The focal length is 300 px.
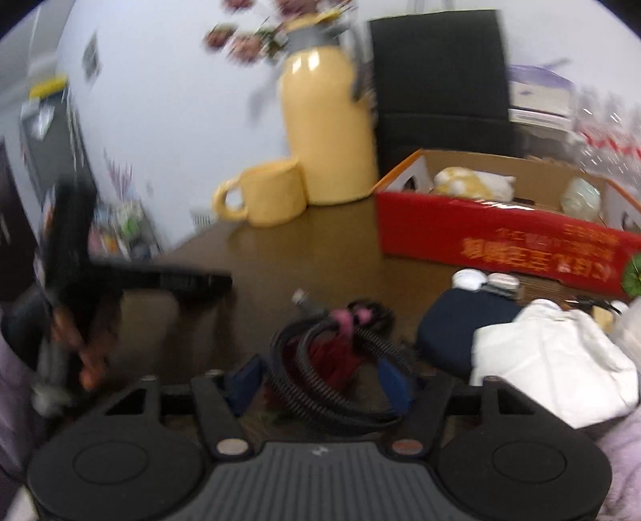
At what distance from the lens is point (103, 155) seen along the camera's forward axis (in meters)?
1.50

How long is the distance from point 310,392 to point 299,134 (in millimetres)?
390

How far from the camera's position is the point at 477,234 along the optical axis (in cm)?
22.9

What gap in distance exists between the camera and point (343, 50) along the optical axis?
335 mm

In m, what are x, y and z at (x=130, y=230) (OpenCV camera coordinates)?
(-1.068, -0.311, 1.390)

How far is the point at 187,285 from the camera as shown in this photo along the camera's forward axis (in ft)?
0.73

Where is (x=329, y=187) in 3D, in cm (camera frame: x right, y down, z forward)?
(0.9, -14.7, 42.8)

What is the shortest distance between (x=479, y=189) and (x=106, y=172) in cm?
226.5

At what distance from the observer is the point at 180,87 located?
2.679 feet

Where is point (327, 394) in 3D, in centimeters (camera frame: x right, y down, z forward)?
(0.2, 4.3, 11.3)

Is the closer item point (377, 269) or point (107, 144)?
point (377, 269)

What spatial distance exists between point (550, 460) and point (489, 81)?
50.2 cm

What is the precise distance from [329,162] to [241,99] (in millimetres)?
546

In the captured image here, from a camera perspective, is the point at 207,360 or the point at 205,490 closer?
the point at 205,490

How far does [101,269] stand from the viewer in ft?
0.53

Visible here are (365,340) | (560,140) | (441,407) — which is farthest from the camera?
(560,140)

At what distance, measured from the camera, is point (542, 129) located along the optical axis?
1.021 ft

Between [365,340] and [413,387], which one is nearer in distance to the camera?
[413,387]

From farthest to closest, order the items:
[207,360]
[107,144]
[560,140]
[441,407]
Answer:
[107,144] → [560,140] → [207,360] → [441,407]

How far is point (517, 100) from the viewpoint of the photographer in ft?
0.97

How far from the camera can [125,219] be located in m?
1.35

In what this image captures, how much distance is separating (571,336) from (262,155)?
2.844ft

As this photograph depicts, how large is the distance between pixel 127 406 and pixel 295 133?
16.79 inches
